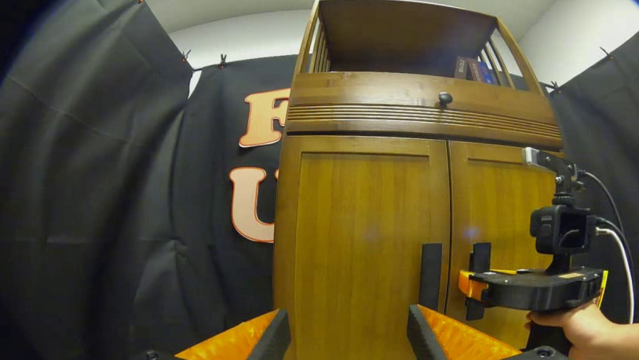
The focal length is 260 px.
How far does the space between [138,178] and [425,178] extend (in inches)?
37.75

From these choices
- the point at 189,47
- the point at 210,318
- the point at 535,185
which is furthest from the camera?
the point at 189,47

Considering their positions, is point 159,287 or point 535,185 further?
point 159,287

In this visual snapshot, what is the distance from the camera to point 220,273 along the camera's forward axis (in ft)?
3.132

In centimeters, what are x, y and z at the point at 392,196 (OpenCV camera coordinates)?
(11.5, 2.9, 38.0)

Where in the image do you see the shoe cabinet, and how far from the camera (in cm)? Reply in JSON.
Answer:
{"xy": [397, 225], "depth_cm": 36.9}

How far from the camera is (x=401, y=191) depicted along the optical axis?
1.247ft

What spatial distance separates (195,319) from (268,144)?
2.901 ft

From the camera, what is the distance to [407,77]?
1.433 ft

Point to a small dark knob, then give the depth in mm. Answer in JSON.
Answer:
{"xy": [445, 98], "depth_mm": 381}

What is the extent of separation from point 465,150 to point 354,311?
1.180 ft

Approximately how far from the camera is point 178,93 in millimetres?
1017

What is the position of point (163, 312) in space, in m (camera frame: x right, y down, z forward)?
(-0.633, 0.557, 0.710)

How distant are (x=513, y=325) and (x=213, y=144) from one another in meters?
1.237

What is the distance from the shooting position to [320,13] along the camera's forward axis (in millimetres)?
650

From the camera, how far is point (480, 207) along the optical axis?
0.352 m

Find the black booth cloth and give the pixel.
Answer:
(107, 209)

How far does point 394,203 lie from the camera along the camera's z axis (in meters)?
0.378

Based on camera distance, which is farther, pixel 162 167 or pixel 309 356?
pixel 162 167

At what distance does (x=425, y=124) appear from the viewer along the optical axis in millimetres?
399
